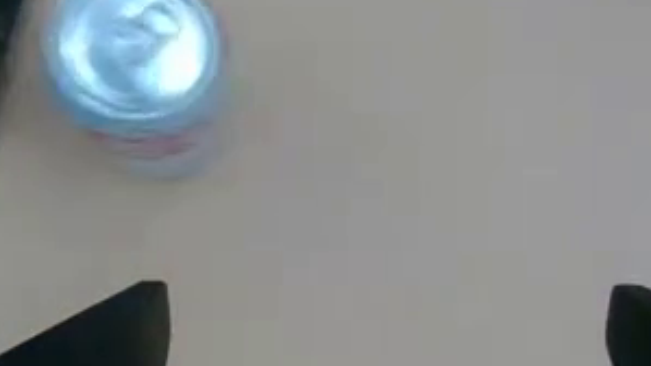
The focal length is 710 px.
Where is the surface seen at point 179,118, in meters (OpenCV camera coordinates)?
(-0.050, -0.022, 0.241)

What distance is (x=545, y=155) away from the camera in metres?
0.388

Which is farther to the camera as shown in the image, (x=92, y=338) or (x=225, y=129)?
(x=225, y=129)

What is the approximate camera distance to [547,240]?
37.8 centimetres

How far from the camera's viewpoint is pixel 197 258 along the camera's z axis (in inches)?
13.36

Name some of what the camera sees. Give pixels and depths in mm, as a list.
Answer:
- silver-topped can (129, 55): 234 mm

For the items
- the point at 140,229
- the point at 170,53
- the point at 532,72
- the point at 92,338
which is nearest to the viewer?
the point at 92,338

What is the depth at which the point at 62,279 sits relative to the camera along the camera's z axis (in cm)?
32.7

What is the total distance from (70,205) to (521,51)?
254mm

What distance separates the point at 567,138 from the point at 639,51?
0.073 m

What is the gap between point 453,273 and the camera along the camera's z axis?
1.192ft

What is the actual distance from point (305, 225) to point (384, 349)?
72 mm

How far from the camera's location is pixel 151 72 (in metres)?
0.235

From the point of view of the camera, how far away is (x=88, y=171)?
341 millimetres

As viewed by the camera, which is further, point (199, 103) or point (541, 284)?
point (541, 284)

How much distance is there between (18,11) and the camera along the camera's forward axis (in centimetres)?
35.0

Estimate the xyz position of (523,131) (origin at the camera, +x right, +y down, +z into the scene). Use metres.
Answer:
(0.109, -0.028, 0.389)

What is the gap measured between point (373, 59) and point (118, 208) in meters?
0.153
